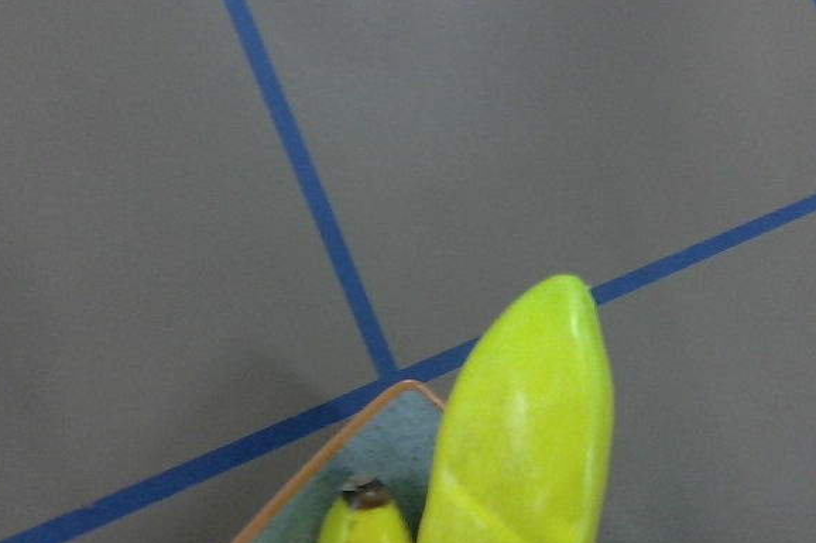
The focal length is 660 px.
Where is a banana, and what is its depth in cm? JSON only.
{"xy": [507, 538], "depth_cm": 13.1}
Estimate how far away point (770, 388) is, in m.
0.39
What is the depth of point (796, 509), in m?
0.38
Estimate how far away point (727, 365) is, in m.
0.38
